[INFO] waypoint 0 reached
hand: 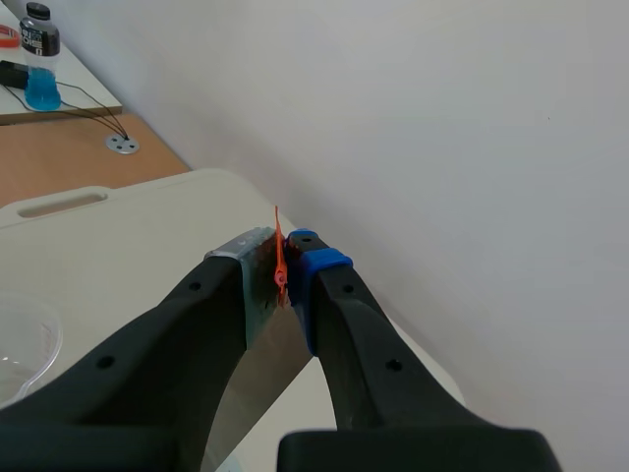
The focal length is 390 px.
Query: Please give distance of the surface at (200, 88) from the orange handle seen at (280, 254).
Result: approx. 82.4 centimeters
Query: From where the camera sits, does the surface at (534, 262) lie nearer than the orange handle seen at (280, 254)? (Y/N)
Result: N
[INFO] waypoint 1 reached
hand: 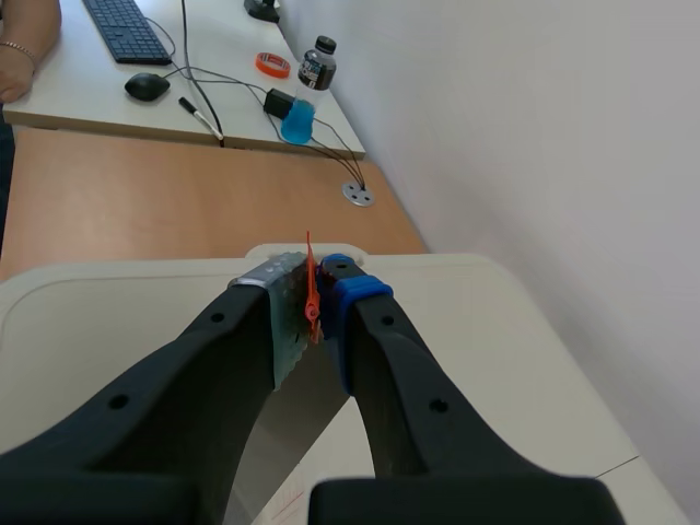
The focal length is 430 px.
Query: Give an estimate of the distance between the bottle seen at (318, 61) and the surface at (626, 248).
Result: approx. 61.3 centimeters
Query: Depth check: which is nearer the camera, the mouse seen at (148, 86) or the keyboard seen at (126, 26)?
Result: the mouse
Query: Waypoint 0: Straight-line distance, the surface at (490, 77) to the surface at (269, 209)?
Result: approx. 37.6 centimeters
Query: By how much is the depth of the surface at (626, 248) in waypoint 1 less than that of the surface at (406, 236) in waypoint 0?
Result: 11.2 centimeters
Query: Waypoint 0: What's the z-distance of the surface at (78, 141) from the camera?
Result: approx. 86.6 centimeters
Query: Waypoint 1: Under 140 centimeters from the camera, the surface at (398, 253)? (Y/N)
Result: Y
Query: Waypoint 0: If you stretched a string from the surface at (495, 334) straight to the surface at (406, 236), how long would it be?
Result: approx. 21.9 centimeters
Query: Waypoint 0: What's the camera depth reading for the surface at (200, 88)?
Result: approx. 84.1 centimeters
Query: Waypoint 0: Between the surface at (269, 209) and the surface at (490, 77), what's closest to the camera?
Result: the surface at (490, 77)
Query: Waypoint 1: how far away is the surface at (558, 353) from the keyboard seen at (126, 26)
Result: approx. 107.1 centimeters
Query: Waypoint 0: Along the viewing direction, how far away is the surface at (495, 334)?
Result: approx. 63.4 centimeters
